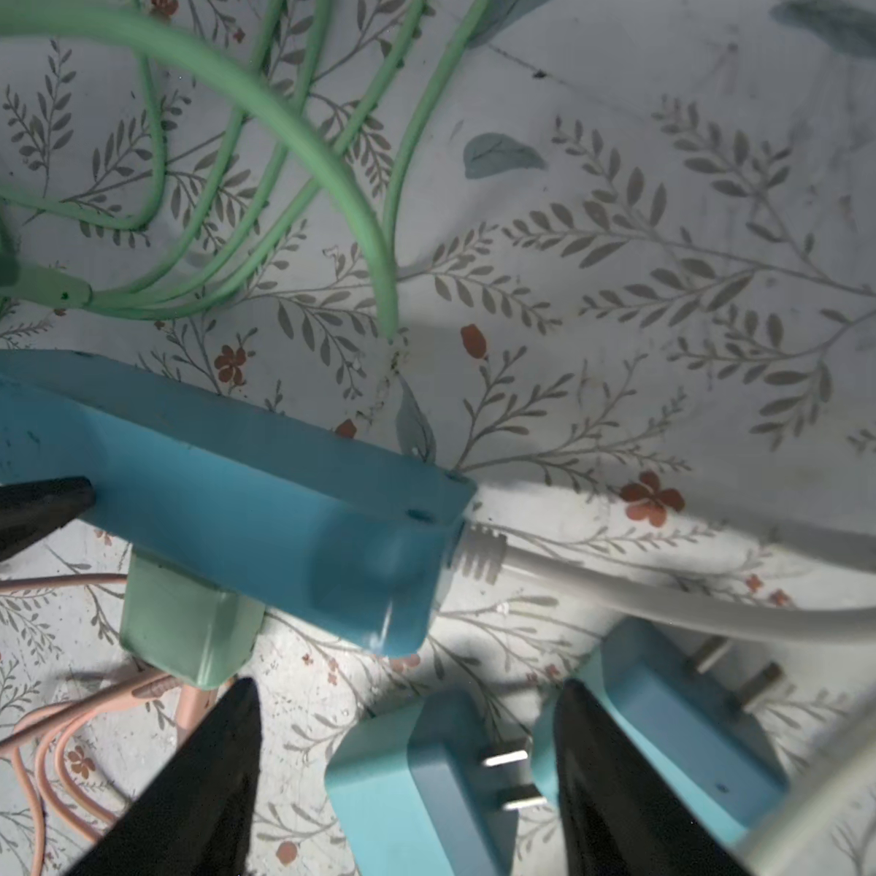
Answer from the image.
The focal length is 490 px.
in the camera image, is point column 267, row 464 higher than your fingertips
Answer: Yes.
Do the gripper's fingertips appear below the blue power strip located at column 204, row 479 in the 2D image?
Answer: Yes.
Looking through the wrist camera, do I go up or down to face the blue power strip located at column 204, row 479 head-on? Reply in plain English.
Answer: As shown by the wrist cam, the gripper reaches the blue power strip located at column 204, row 479 in aim by moving up.
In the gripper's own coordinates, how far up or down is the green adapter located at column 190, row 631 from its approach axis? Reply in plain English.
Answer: The TCP, moving up or down in the tool frame to center on the green adapter located at column 190, row 631, needs to go 0.030 m down.
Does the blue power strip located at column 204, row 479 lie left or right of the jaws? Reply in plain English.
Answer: To bring the tool in line with the blue power strip located at column 204, row 479, nudge it left.
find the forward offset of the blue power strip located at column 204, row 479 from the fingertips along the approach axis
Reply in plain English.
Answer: For the fingertips to be even with the blue power strip located at column 204, row 479, the arm must advance 0.039 m.
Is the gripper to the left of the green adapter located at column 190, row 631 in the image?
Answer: No
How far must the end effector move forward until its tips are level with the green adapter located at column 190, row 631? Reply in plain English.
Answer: The gripper's remaining advance to be level with the green adapter located at column 190, row 631 is 0.045 m.
